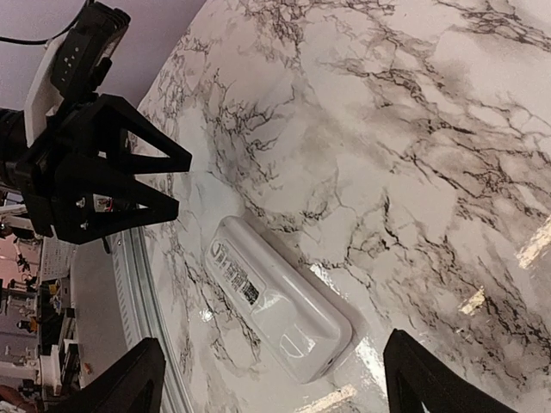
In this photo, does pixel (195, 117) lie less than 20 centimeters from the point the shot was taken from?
No.
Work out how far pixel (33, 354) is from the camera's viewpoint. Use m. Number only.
1.834
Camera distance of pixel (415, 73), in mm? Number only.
154
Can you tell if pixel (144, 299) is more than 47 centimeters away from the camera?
No.
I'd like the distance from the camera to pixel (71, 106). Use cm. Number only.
16.6
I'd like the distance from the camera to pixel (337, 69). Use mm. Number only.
200
